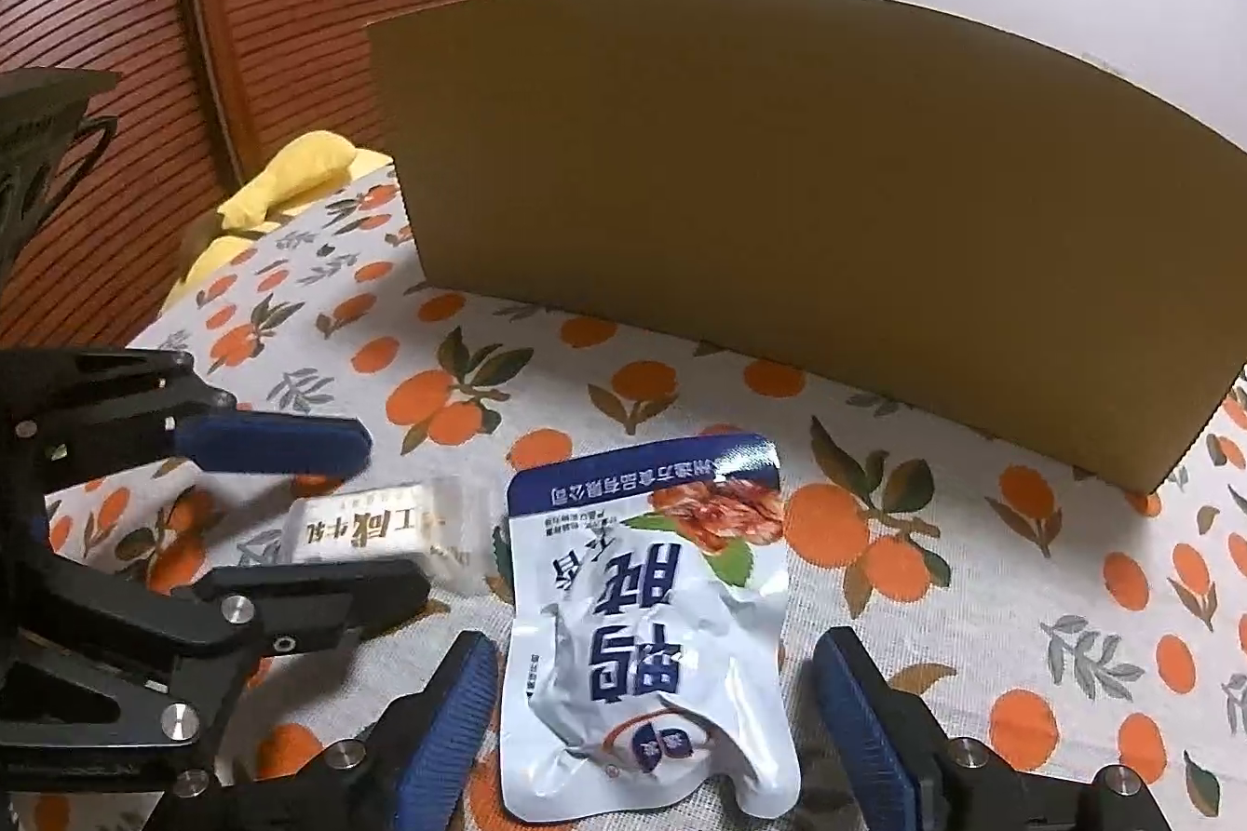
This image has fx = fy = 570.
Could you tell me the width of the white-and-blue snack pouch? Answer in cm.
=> 5.8 centimeters
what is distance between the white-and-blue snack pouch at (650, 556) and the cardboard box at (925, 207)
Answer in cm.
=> 11.3 centimeters
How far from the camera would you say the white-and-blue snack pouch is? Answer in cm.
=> 11.8 centimeters
